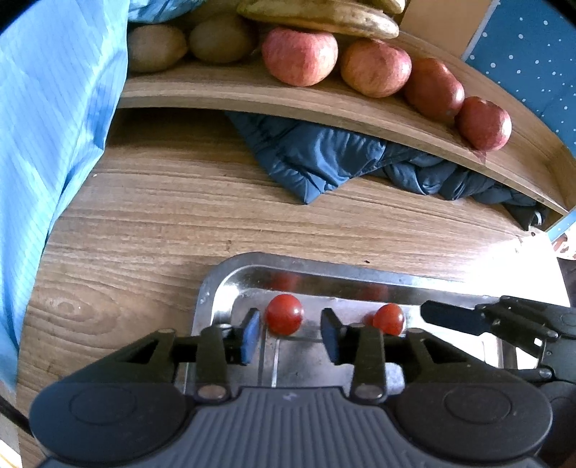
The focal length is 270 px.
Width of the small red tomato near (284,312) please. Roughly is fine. About 2 centimeters across.
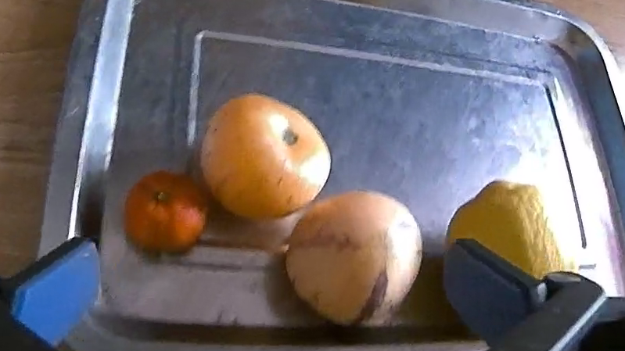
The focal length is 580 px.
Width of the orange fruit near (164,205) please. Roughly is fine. About 3 centimeters across.
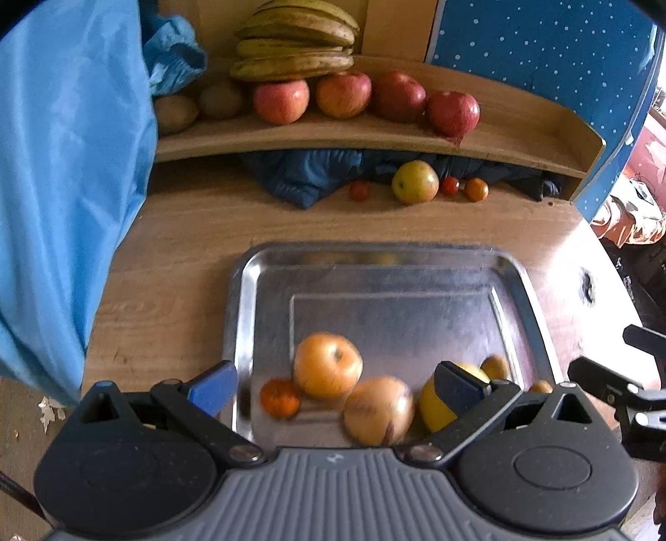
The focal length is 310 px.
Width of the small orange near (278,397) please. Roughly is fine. About 3 centimeters across.
